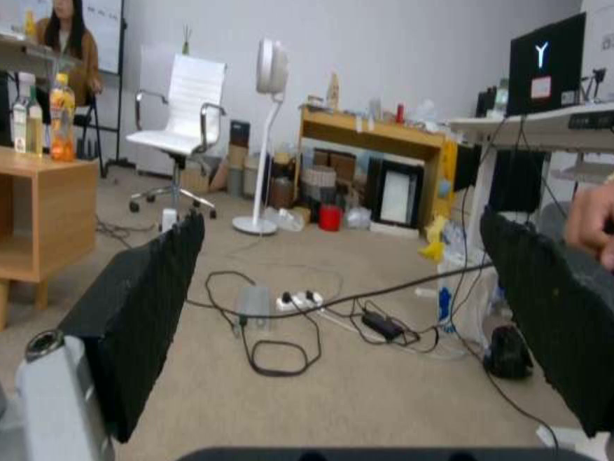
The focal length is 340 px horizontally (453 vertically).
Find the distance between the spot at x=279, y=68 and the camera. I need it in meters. I'd estimate 2.30 meters.
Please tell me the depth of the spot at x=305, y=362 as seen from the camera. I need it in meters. I'd estimate 1.15 meters.
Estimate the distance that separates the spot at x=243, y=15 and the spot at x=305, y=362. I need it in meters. My estimate is 3.53 meters.
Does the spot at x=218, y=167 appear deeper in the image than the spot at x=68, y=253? yes
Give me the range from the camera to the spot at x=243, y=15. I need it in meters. Maybe 3.85 meters.
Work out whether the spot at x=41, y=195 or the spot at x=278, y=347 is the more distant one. It's the spot at x=278, y=347.
